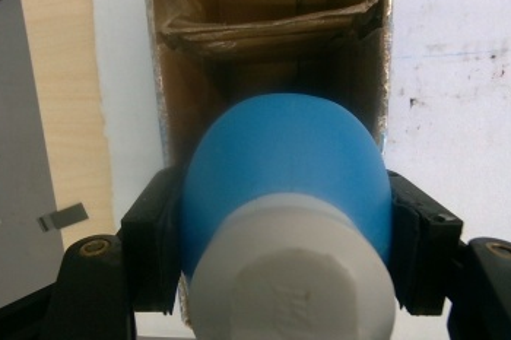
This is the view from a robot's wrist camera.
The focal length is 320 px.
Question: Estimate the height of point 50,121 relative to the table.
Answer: roughly 0.0 inches

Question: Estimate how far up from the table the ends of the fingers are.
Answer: roughly 8.0 inches

